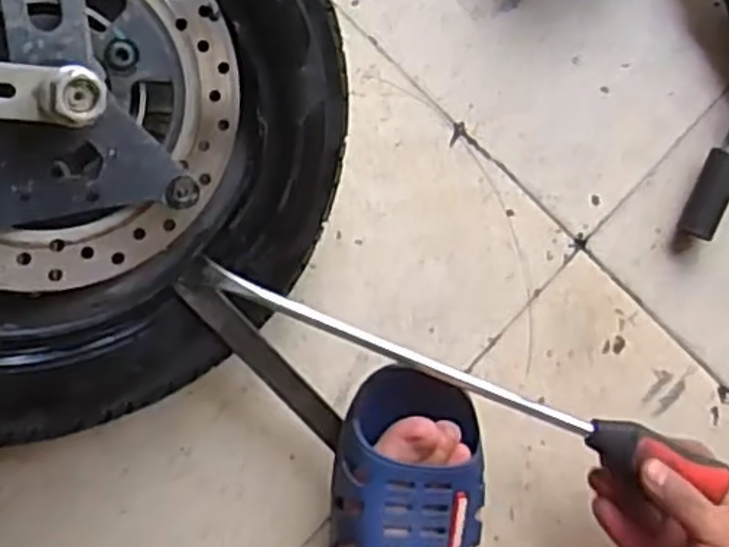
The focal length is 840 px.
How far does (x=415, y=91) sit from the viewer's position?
0.60 metres

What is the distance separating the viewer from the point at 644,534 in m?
0.55

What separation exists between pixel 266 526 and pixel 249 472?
1.52 inches

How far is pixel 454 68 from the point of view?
0.60m

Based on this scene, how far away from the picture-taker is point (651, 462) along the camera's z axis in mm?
524

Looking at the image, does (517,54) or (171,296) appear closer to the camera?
(171,296)

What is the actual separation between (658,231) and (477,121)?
0.524 ft

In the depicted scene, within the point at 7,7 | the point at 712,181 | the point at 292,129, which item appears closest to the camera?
the point at 7,7

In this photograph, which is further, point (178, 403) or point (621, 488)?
point (178, 403)

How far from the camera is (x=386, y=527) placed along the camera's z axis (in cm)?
53.7

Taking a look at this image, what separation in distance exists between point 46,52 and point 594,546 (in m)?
0.49

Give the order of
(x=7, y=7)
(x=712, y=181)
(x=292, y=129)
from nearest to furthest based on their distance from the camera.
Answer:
1. (x=7, y=7)
2. (x=292, y=129)
3. (x=712, y=181)

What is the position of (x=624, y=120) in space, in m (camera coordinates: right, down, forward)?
(0.198, -0.117, 0.620)

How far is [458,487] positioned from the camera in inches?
22.01

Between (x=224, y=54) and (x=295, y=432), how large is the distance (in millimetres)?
283

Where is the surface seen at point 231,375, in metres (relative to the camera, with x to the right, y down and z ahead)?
(-0.094, 0.070, 0.612)

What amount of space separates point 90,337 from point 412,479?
0.22 m

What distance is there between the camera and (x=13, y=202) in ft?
1.32

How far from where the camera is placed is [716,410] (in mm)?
629

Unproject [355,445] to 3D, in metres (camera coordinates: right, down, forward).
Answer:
(-0.005, 0.107, 0.550)

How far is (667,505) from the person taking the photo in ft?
1.71

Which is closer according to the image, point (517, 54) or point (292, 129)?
point (292, 129)

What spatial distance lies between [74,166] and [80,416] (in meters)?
0.17
